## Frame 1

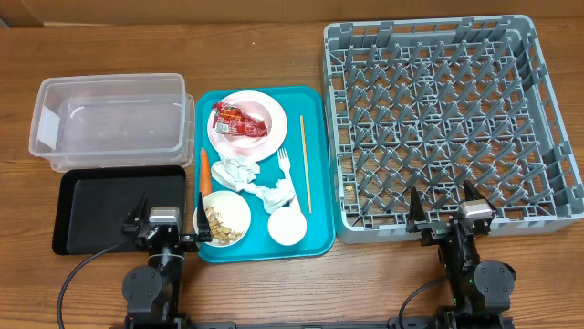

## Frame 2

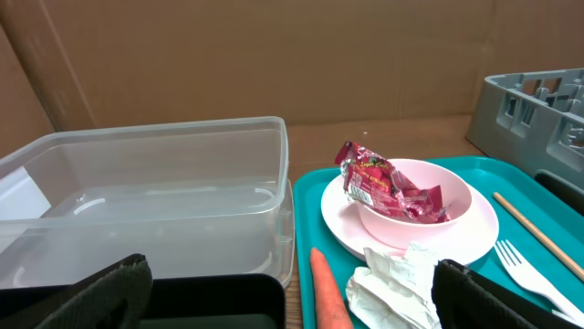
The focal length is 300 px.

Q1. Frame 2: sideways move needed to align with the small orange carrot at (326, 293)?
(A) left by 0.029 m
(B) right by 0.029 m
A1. B

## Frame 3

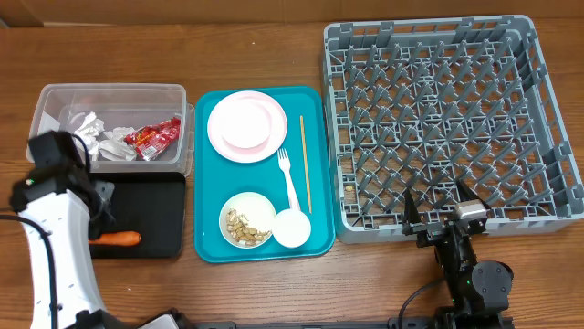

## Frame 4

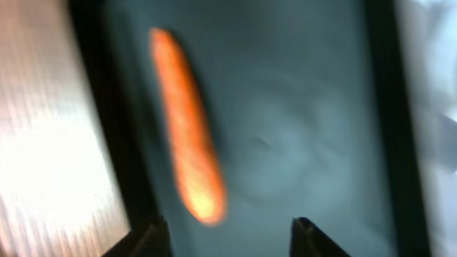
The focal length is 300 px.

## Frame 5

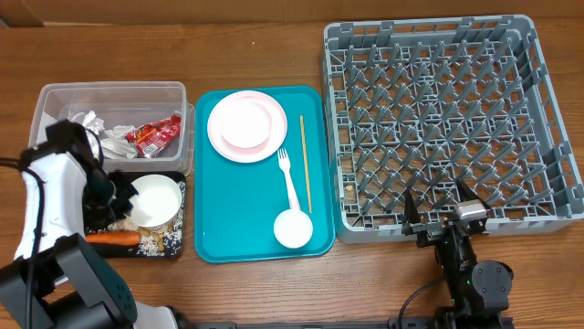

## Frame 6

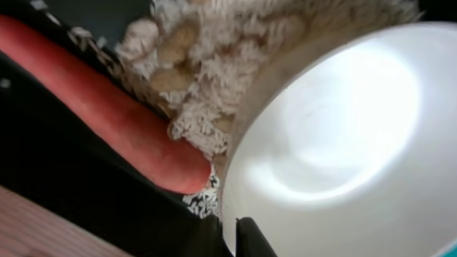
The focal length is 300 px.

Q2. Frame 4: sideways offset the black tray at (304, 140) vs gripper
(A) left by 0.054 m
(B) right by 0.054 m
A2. B

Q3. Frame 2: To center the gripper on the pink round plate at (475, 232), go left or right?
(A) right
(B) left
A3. A

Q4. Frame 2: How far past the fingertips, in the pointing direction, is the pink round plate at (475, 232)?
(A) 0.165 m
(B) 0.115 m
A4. A

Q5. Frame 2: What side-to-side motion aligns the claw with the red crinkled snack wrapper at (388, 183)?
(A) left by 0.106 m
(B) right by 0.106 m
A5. B

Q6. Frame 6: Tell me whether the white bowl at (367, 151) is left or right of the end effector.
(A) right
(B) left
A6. A

